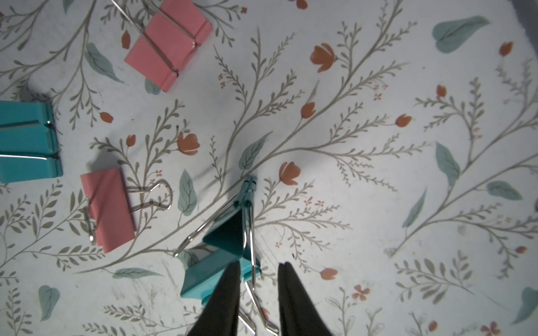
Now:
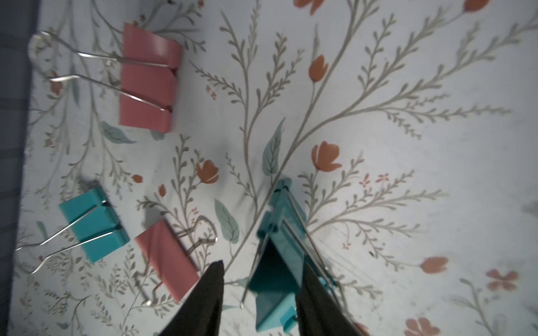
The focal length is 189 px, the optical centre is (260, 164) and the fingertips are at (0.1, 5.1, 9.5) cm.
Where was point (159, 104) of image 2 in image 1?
[169, 64]
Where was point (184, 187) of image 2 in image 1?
[157, 147]
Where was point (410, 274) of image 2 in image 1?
[312, 277]
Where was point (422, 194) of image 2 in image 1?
[338, 223]
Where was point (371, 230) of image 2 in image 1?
[299, 238]
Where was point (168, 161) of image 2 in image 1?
[151, 117]
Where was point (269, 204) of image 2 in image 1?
[232, 192]
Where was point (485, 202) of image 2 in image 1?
[368, 240]
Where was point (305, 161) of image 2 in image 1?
[274, 170]
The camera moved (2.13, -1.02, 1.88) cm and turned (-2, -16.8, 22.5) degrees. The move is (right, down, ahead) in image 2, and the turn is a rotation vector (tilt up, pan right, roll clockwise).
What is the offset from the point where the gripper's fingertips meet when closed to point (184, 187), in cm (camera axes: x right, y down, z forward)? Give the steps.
In image 1: (157, 147)
Lens distortion: small
With the camera's turn undone = (157, 147) rotated by (2, 16.8, -22.5) degrees = (219, 169)
Disparity in x = 219 - 184 = 35 px
Pixels from centre = 219 - 260 = -41 px
Depth = (focal length * move right - pixels from centre * move ahead) / disparity = (189 * 2.13 - (-41) * 1.88) / 35 = (402.57 - (-77.08)) / 35 = 479.65 / 35 = 13.7 cm
Right of the camera ≈ -5.5 cm
Down from the camera ≈ 1.5 cm
From the fingertips = (right, down, depth) - fingertips = (-5.5, 1.5, 13.7) - (0.1, 5.1, 9.5) = (-5.6, -3.6, 4.2) cm
If I closed now, would that point be between the fingertips? no
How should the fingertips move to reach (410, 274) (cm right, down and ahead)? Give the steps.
In image 1: (312, 277)
Lens distortion: small, but non-square pixels can throw off triangulation
Depth ≈ 10.1 cm
Right of the camera ≈ 8.0 cm
Down from the camera ≈ 5.5 cm
From the fingertips = (right, down, depth) - fingertips = (8.0, 5.5, 10.1) - (0.1, 5.1, 9.5) = (7.9, 0.4, 0.6) cm
If I closed now, would that point be between the fingertips? no
